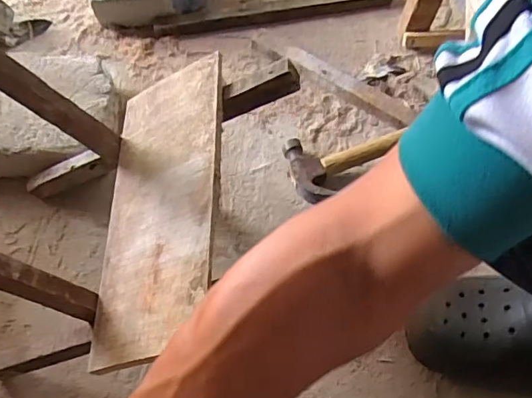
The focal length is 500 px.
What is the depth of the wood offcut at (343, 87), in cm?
82.1
